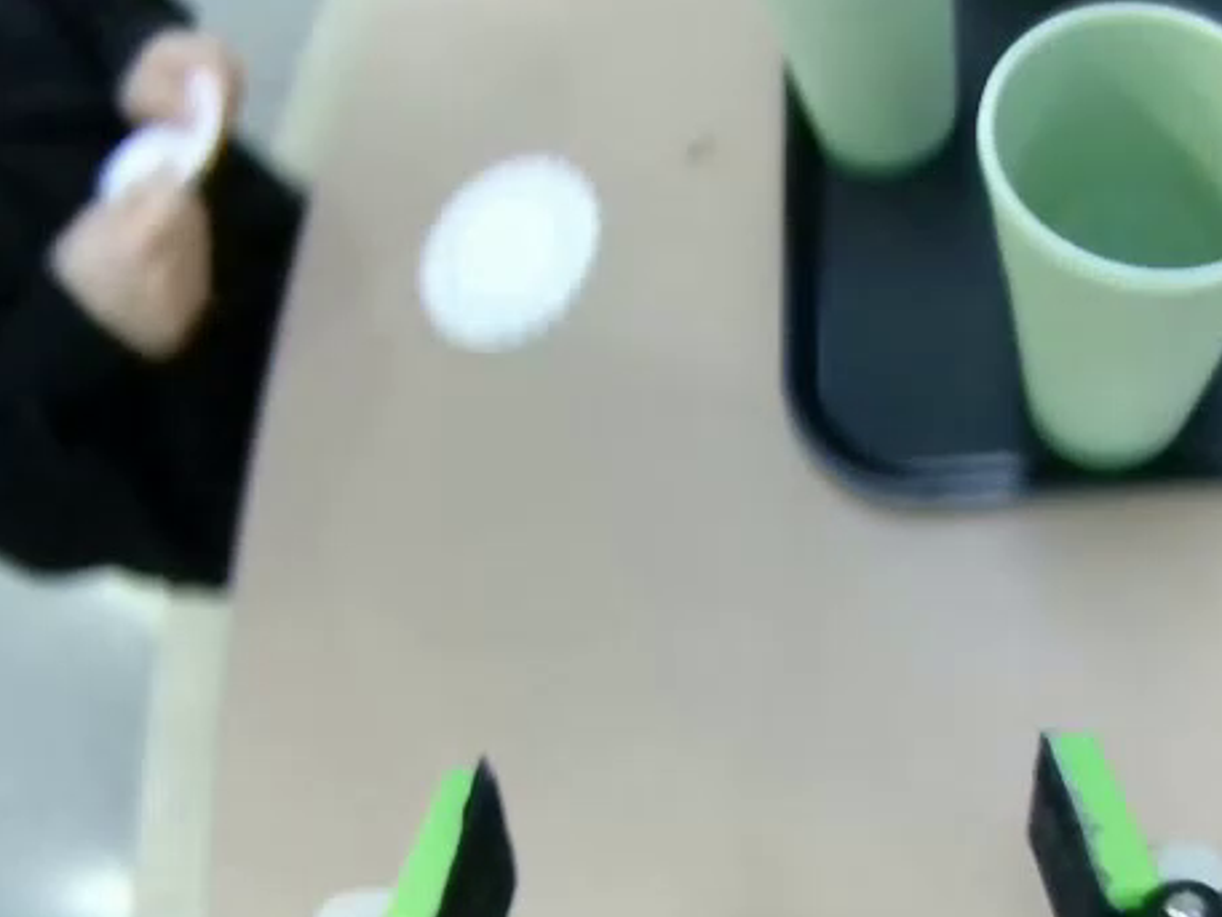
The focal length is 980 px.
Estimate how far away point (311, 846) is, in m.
0.40
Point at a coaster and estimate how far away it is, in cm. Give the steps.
Pixel: (506, 252)
Opposite edges: (449, 342), (569, 162)
Size in pixels = √((569 - 449)² + (342 - 162)²) = 216 px
True size ≈ 11.0 cm
Distance from the camera = focal length · true size / size in pixels = 980 · 11.0 / 216 = 49.9 cm
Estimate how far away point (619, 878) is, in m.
0.36
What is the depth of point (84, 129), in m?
0.55
